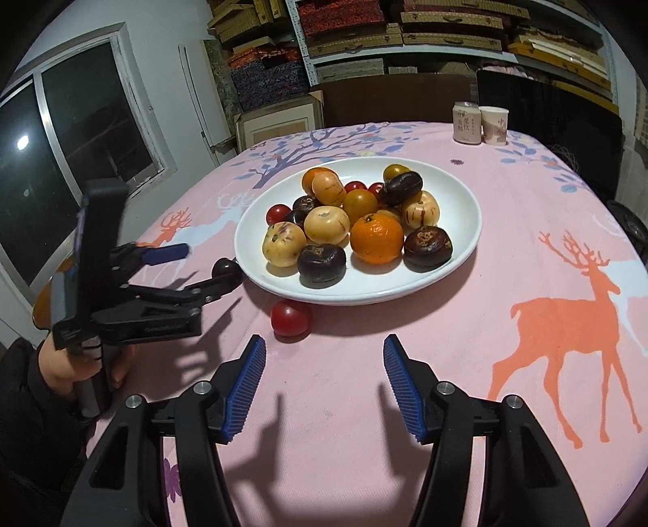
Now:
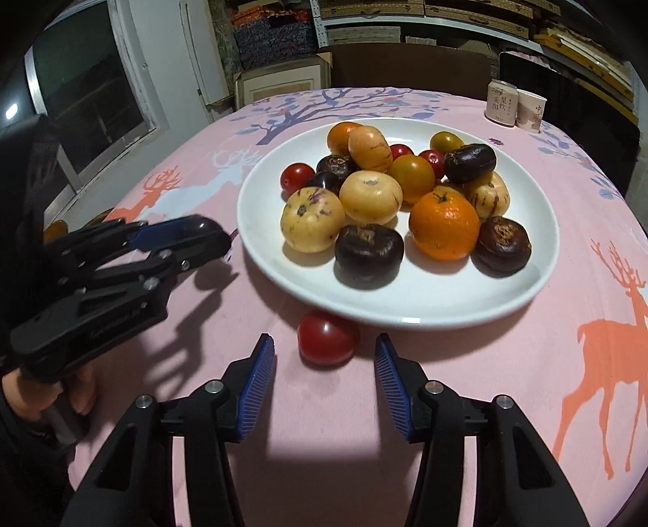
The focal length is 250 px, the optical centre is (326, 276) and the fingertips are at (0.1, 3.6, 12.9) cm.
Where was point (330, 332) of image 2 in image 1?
[289, 311]
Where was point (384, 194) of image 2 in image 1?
[332, 222]
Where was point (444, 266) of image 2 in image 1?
[379, 268]
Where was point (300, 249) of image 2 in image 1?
[275, 264]
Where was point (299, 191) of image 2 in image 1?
[274, 225]
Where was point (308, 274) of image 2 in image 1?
[281, 280]
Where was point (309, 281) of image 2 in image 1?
[281, 284]
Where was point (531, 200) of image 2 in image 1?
[465, 208]
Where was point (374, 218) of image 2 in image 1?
[326, 240]
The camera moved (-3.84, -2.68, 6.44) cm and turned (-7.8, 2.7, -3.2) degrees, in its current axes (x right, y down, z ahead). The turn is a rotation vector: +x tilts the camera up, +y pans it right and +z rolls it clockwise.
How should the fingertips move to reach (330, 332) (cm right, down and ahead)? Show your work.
Same point in image 1: (289, 311)
Lens distortion: small
Corrected for the turn = (289, 311) rotated by (7.8, -2.7, 3.2) degrees = (276, 274)
Shift in y = 274 - 332 = -58 px
Pixels from centre = 274 - 276 = -2 px
Depth = (focal length * move down - pixels from centre * move ahead) / shift = (250 * (-2.68) - (-2) * 6.44) / (-58) = (-670 - (-12.88)) / (-58) = -657.12 / (-58) = 11.3 cm
Right of the camera = (x - centre x) * depth / focal length = (330 - 326) * 11.3 / 250 = 0.2 cm
Down from the camera = (y - centre y) * depth / focal length = (332 - 276) * 11.3 / 250 = 2.5 cm
Offset = (right, down, depth) - fingertips = (0.2, 2.5, 11.3) - (0.1, 3.6, 12.9) = (0.1, -1.1, -1.6) cm
Between the fingers? maybe
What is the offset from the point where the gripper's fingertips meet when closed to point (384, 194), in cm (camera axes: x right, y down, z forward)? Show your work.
Same point in image 1: (332, 222)
Lens distortion: small
Corrected for the turn = (332, 222) rotated by (7.8, -2.7, 3.2) degrees = (324, 185)
Shift in x = 324 - 384 = -60 px
Pixels from centre = 324 - 326 = -2 px
Depth = (focal length * move right - pixels from centre * move ahead) / shift = (250 * (-3.84) - (-2) * 6.44) / (-60) = (-960 - (-12.88)) / (-60) = -947.12 / (-60) = 15.8 cm
Right of the camera ~ 3.9 cm
Down from the camera ~ -5.5 cm
Offset = (right, down, depth) - fingertips = (3.9, -5.5, 15.8) - (0.1, 3.6, 12.9) = (3.8, -9.1, 2.9) cm
Between the fingers? no
